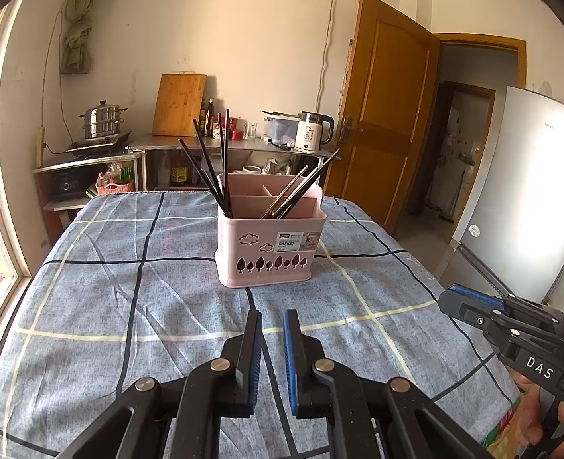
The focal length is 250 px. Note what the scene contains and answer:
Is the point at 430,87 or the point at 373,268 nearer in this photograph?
the point at 373,268

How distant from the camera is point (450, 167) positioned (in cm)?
300.6

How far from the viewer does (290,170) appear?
1.702 m

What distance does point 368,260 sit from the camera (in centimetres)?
46.8

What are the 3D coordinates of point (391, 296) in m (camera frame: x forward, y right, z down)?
(0.372, 0.186, 0.109)

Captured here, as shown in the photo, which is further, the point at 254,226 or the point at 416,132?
the point at 416,132

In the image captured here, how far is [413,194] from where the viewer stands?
9.617ft

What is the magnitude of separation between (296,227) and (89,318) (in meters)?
0.310

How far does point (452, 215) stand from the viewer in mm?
3355

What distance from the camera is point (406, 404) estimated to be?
5.2 centimetres

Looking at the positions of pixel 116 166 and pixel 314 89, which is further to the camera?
pixel 314 89

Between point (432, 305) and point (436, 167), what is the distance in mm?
3405

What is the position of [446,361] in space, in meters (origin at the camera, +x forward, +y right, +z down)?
(0.259, 0.242, 0.183)

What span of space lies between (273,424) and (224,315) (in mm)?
150

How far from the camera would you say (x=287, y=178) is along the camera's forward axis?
396 millimetres

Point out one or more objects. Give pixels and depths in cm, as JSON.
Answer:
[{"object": "tabletop", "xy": [126, 293], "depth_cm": 28.5}, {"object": "pink basket", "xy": [270, 245], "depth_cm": 33.6}]

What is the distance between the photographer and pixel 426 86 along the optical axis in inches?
55.11

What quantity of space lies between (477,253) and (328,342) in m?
0.916
